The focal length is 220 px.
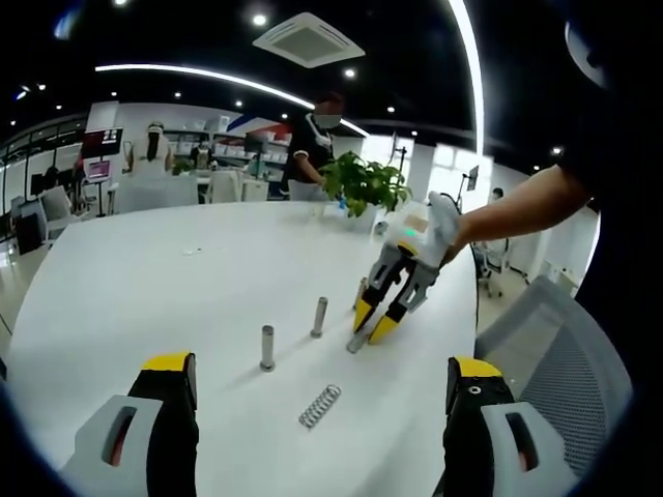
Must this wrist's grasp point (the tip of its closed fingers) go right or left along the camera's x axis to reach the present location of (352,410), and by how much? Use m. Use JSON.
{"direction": "right", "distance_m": 0.021}

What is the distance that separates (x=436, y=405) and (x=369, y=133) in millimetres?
5868

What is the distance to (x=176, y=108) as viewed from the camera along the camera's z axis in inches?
112.74

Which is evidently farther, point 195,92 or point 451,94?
point 195,92

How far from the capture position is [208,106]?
3321 mm

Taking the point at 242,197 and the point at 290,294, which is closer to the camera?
the point at 290,294

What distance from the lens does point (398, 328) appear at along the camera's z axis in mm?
318

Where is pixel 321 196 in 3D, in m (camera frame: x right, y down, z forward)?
(-0.040, -0.404, 1.459)

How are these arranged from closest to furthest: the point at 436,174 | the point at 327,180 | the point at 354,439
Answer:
the point at 354,439
the point at 327,180
the point at 436,174

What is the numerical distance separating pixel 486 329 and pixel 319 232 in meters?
0.61

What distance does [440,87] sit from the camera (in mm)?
2462

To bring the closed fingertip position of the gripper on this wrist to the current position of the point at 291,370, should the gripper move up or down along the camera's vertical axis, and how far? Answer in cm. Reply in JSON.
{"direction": "down", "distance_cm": 6.9}

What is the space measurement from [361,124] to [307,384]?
228.95 inches

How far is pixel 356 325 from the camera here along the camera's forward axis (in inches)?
11.18

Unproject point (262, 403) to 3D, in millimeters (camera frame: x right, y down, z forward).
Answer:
(-62, 141, 167)

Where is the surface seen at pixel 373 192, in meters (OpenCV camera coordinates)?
(0.183, -0.253, 0.836)

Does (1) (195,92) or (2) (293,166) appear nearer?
(2) (293,166)

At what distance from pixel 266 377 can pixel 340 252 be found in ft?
1.48

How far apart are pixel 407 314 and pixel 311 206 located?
109.1cm

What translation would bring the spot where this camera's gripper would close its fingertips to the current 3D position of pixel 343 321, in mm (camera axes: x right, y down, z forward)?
(20, 41, 203)

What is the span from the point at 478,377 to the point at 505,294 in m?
4.01

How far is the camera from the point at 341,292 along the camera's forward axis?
402 millimetres

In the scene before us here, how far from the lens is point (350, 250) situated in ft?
2.13

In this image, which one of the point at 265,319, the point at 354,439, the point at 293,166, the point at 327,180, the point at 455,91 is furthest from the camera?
the point at 455,91

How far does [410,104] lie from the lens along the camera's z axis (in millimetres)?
3334

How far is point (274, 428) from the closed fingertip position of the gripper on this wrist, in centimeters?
11.0

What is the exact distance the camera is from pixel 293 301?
0.35 meters
